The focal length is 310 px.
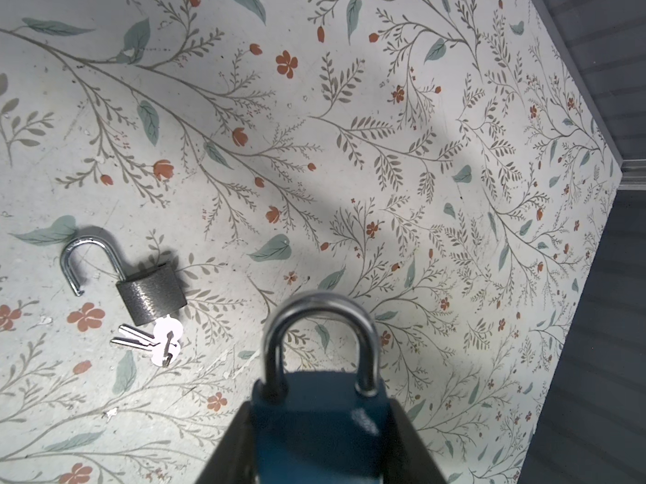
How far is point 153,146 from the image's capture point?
186 mm

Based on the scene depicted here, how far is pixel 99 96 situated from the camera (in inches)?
6.63

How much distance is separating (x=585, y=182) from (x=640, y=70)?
5.70 inches

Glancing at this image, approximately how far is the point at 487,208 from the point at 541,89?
16.1cm

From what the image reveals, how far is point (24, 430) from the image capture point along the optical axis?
0.566ft

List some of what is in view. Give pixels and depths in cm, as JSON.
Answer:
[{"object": "blue padlock", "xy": [319, 442], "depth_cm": 7.8}]

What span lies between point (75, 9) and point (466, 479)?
0.599 metres

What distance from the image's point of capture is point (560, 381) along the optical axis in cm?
56.1

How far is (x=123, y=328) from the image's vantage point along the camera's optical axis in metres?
0.191

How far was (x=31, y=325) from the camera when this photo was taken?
16.7 centimetres

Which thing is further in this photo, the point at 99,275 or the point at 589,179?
the point at 589,179

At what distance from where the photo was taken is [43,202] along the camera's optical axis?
0.533 ft

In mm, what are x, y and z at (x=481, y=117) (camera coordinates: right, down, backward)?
(170, -126, -336)

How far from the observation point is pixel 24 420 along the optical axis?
0.564 ft

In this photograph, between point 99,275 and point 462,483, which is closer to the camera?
point 99,275

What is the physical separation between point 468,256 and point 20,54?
0.395 m

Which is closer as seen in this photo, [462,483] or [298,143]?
[298,143]

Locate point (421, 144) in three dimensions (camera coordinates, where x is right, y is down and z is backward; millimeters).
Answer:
(94, -87, -297)
